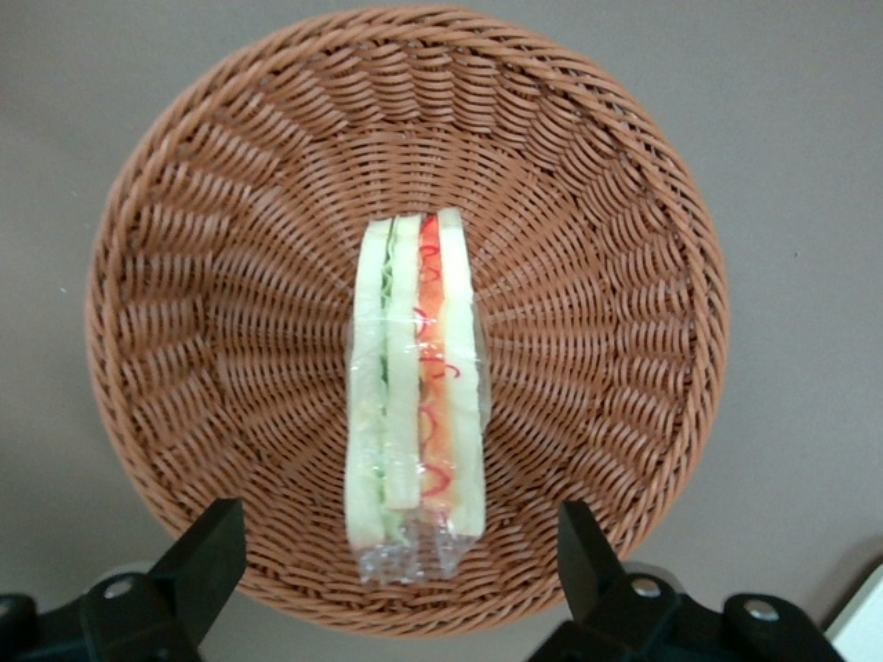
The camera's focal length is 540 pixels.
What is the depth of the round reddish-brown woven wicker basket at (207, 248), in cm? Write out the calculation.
Actual size ≈ 29.1 cm
Opposite edges: (146, 501), (664, 141)
Size in pixels = √((664 - 146)² + (501 - 141)²) = 631 px
Depth = focal length · actual size / size in pixels = 540 · 29.1 / 631 = 24.9 cm
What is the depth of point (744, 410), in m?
0.308
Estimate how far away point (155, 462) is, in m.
0.258
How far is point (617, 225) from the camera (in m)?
0.263
